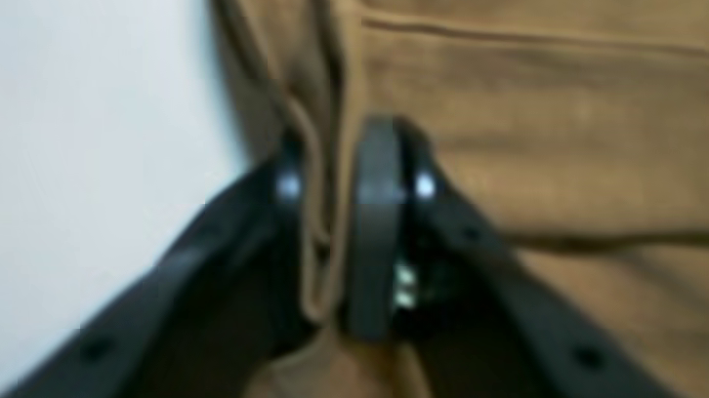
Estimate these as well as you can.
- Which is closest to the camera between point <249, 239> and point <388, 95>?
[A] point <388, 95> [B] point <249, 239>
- [B] point <249, 239>
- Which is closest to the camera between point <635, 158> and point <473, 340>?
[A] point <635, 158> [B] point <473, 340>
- [B] point <473, 340>
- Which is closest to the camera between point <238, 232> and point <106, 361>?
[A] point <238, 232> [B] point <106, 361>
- [B] point <106, 361>
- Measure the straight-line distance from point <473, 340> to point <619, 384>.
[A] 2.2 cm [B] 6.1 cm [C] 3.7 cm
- [A] 2.2 cm
